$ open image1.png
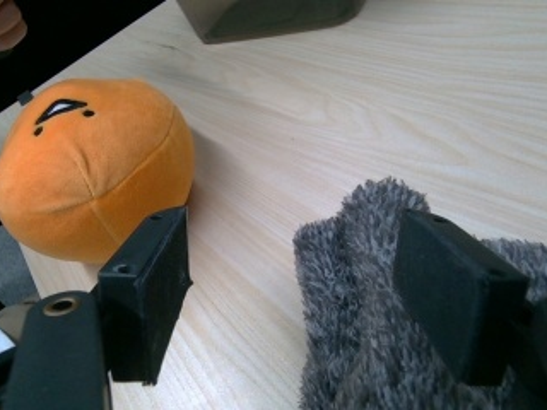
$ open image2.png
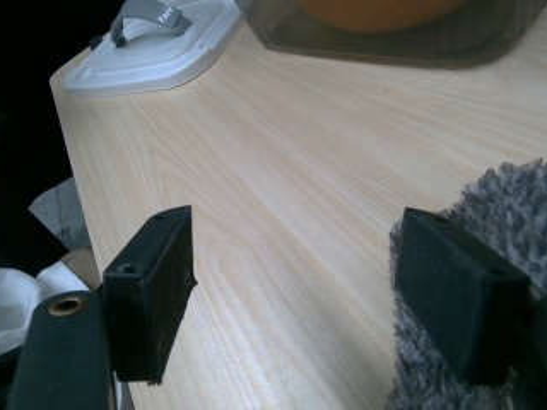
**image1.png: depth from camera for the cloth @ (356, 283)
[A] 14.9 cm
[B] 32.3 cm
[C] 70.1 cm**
[A]

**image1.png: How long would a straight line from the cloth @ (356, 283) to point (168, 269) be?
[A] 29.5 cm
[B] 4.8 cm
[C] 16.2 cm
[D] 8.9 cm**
[D]

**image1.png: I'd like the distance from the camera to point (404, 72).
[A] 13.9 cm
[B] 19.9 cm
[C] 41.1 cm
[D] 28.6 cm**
[D]

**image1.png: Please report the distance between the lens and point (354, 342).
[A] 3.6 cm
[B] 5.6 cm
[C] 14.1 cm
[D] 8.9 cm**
[C]

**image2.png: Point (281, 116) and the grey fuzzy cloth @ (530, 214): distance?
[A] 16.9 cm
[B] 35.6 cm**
[A]

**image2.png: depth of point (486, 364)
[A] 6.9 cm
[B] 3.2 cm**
[A]

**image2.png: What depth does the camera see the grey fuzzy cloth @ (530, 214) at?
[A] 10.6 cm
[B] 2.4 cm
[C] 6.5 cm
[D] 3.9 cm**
[A]

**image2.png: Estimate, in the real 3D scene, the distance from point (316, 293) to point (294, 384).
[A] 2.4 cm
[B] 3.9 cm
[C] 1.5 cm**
[B]

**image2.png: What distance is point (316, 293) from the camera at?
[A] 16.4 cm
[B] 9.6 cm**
[A]

